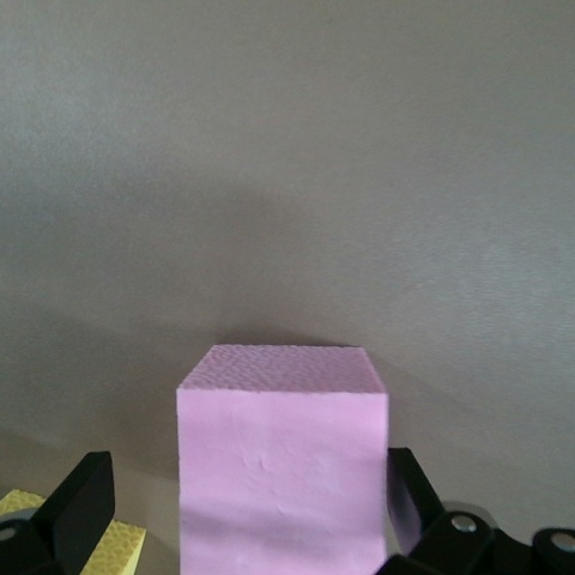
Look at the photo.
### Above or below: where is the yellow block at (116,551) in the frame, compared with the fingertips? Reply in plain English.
In the frame, the yellow block at (116,551) is below the fingertips.

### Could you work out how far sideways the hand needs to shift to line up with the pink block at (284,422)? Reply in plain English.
About 1.2 cm right, I think.

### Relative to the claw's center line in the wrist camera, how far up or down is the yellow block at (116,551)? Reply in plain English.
4.5 cm down relative to the gripper axis.

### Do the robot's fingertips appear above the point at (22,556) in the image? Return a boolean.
True.

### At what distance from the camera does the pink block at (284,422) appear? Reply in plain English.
13.0 cm from the camera.

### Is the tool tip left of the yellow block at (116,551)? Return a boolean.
false

